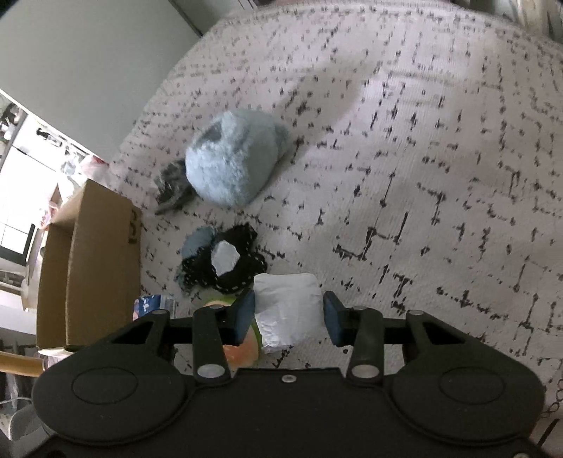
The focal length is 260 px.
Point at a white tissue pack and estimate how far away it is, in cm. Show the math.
Pixel: (289, 310)
Opposite edges: (286, 274), (291, 345)
Size in the image = sqrt((291 - 286)^2 + (345 - 274)^2) = 71 px
True size: about 3.8 cm
Depth = focal length * true size / size in the image = 260 * 3.8 / 71 = 13.9 cm
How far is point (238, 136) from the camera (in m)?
0.190
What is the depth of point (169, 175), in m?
0.261
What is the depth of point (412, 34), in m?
0.225
